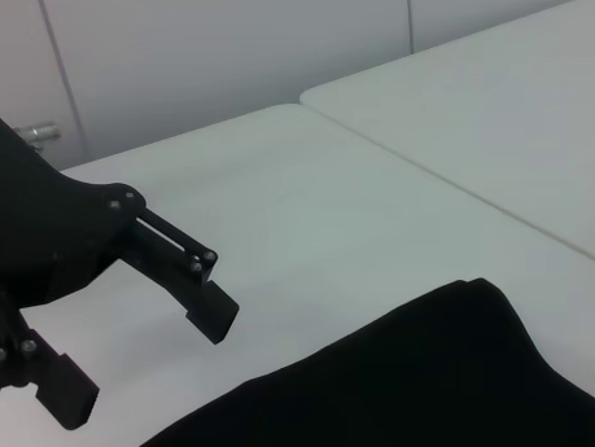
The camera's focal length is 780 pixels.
(1) Between the surface at x=163, y=196 and the surface at x=529, y=25, which is further from where the shot was taken?
Options: the surface at x=529, y=25 | the surface at x=163, y=196
Solution: the surface at x=529, y=25
(2) please estimate depth for the surface at x=30, y=69
Options: 1.509 m | 0.742 m | 0.365 m | 3.067 m
Solution: 0.742 m
(3) Estimate the distance that separates the surface at x=163, y=196 and the surface at x=498, y=277.
Options: 0.094 m | 0.301 m | 0.168 m
Solution: 0.301 m
(4) How far is the surface at x=529, y=25 located from the surface at x=211, y=411?
Options: 0.406 m | 0.686 m | 1.956 m | 1.158 m
Solution: 0.686 m
(5) So which is further, the surface at x=302, y=310 or the surface at x=211, y=411?
Options: the surface at x=211, y=411 | the surface at x=302, y=310
Solution: the surface at x=302, y=310
(6) does the camera sit more than 2 m from the surface at x=301, y=77
Options: Yes | No
Solution: No
